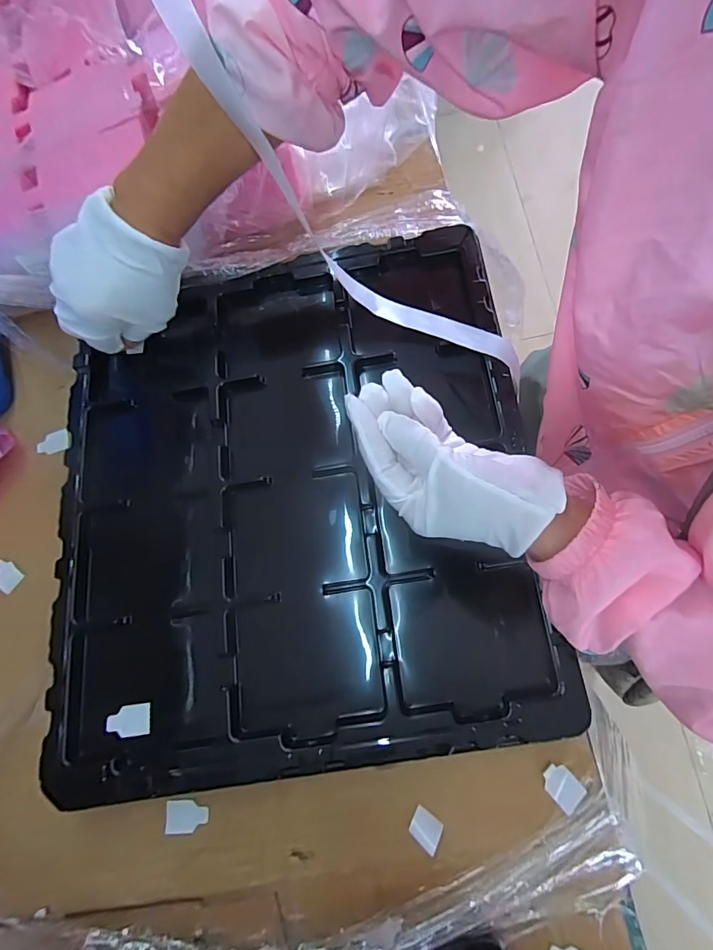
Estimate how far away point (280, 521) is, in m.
0.30
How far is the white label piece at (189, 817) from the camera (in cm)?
28.1
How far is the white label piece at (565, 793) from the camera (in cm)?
26.1
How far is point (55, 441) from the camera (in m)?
0.36
